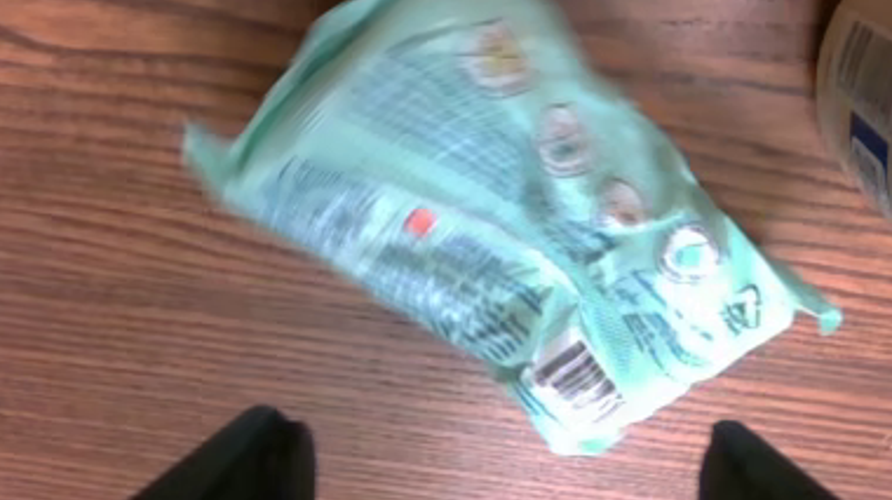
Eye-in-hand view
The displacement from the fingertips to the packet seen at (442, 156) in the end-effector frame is 10 millimeters to the left, 20 millimeters up and 46 millimeters forward.
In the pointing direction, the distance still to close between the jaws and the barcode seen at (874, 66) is 53 millimeters.
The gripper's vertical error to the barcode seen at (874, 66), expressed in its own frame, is 33 millimeters up.
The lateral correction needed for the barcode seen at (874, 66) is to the right.
